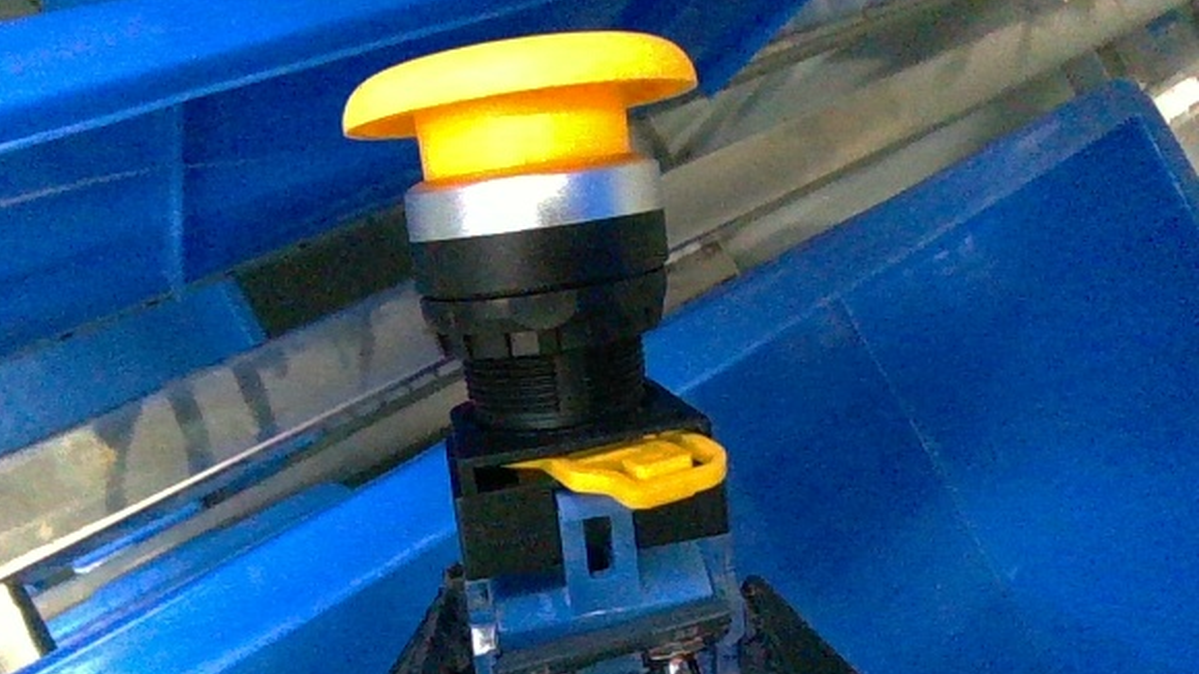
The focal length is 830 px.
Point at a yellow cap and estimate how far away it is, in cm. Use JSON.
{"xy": [521, 104], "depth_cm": 7.9}
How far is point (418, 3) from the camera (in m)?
0.205
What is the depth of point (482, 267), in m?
0.082
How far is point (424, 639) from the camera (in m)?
0.083
